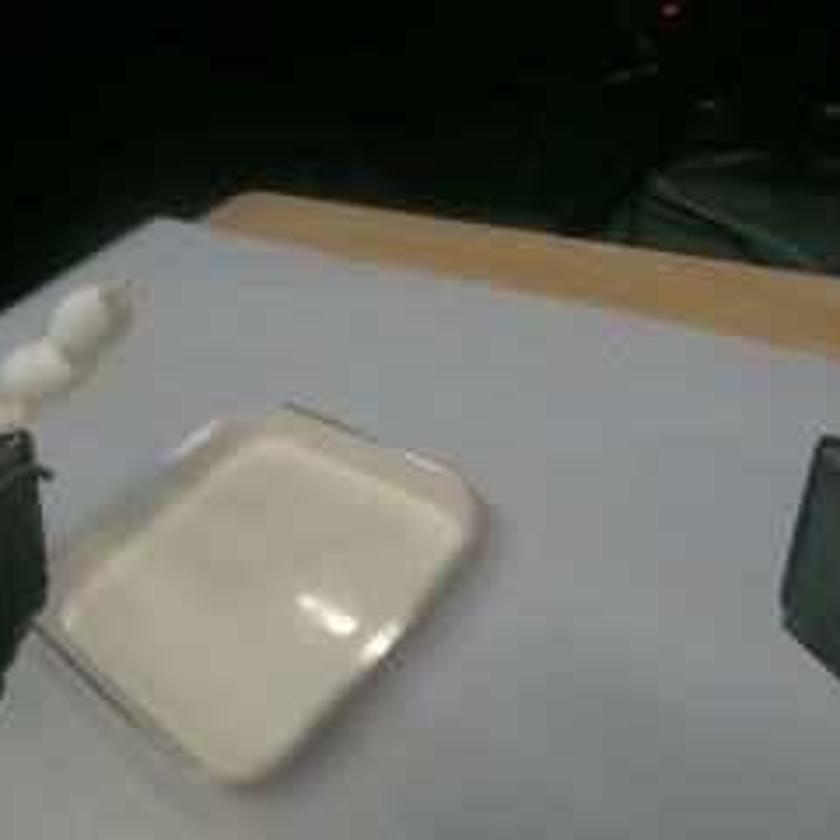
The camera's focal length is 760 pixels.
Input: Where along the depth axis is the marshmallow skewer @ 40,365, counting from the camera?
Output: ~235mm
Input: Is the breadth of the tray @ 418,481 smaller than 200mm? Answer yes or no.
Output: Yes
